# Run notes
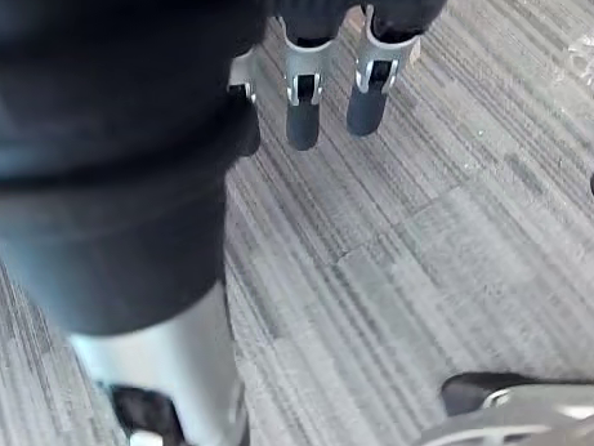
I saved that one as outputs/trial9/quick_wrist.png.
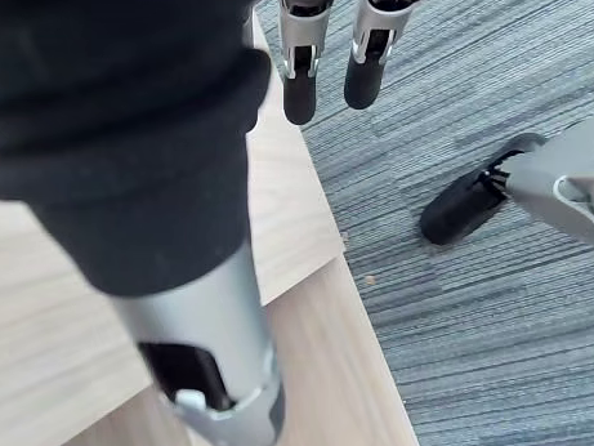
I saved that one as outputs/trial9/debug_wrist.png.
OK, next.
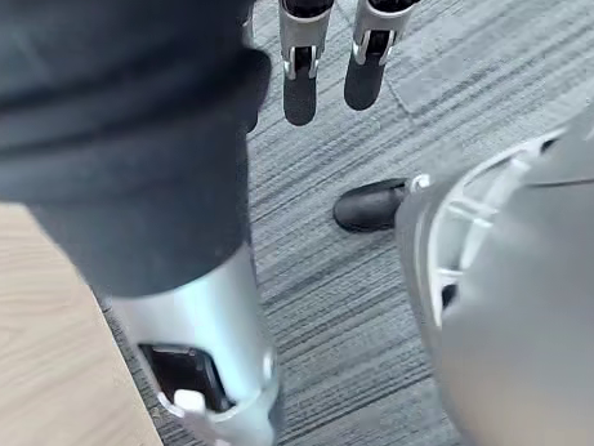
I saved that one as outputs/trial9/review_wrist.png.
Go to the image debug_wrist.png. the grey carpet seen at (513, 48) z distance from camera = 57.0 cm
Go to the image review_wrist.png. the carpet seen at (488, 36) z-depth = 57.6 cm
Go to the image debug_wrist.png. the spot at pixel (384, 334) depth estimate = 65.4 cm
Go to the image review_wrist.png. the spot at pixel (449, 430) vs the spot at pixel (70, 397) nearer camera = The spot at pixel (70, 397)
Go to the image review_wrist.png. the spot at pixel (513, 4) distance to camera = 57.2 cm
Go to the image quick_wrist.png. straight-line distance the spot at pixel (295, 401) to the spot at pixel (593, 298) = 39.3 cm
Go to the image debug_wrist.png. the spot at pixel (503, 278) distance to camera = 59.9 cm
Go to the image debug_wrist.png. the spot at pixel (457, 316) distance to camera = 62.1 cm
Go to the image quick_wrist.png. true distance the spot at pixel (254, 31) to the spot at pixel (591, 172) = 58.7 cm
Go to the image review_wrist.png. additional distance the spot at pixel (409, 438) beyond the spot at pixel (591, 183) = 46.6 cm
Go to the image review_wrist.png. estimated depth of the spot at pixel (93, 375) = 55.4 cm
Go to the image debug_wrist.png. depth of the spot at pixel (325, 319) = 62.0 cm
